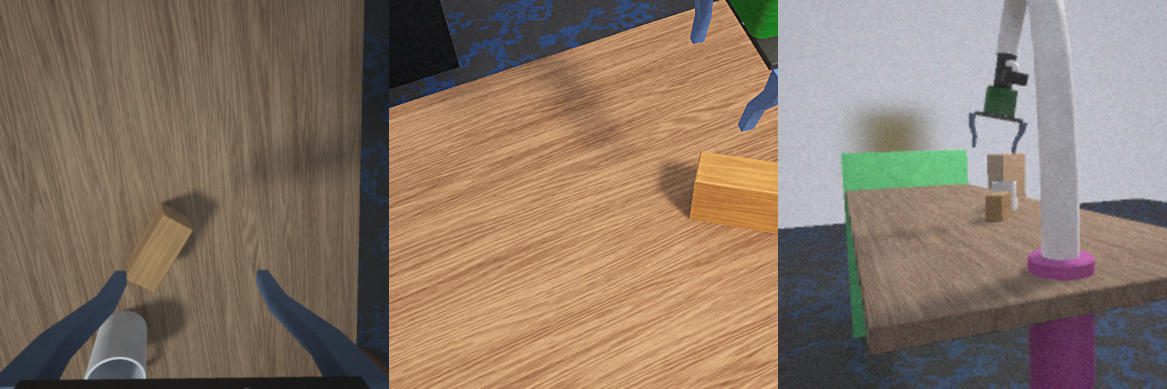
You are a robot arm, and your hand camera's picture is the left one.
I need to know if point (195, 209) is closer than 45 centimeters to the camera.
yes
